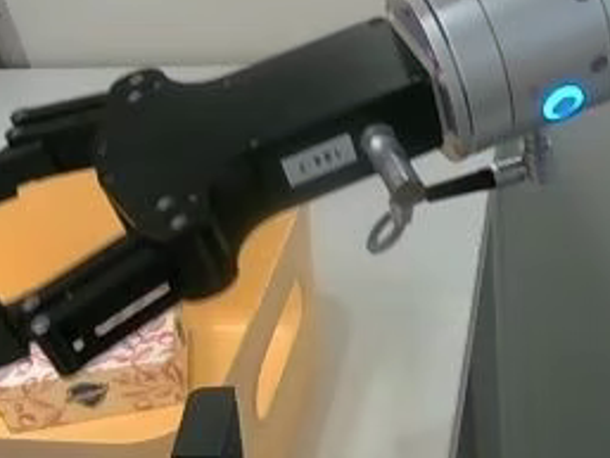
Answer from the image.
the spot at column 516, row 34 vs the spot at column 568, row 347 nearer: spot at column 516, row 34
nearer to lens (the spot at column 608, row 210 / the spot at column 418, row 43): spot at column 418, row 43
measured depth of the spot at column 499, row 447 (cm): 109.7
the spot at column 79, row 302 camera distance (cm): 23.9
